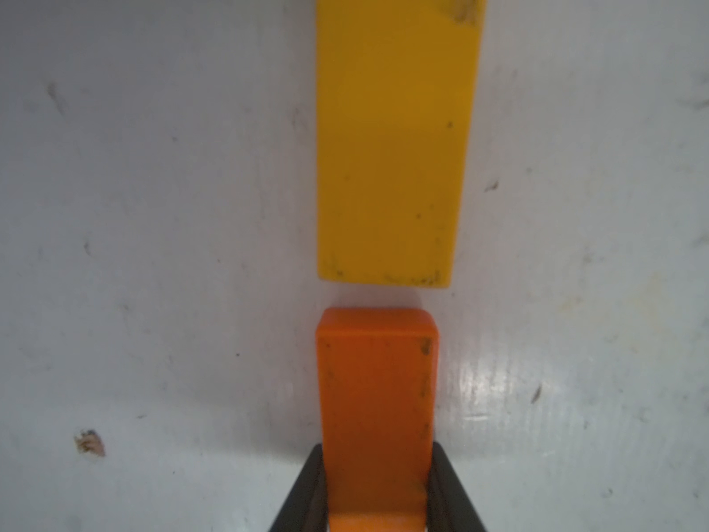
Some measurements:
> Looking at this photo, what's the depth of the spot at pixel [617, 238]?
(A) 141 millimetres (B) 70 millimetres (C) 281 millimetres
(B) 70 millimetres
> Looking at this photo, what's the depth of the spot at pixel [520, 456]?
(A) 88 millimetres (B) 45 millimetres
(A) 88 millimetres
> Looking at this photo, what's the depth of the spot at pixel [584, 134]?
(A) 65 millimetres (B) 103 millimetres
(A) 65 millimetres
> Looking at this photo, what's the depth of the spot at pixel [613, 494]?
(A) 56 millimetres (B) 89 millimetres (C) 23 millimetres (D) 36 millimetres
(B) 89 millimetres
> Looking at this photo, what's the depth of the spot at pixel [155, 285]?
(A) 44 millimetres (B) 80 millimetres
(B) 80 millimetres
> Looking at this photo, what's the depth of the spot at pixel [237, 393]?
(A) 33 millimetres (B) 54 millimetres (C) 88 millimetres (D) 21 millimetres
(C) 88 millimetres
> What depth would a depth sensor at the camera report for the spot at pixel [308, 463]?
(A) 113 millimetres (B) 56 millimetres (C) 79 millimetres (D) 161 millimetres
(C) 79 millimetres
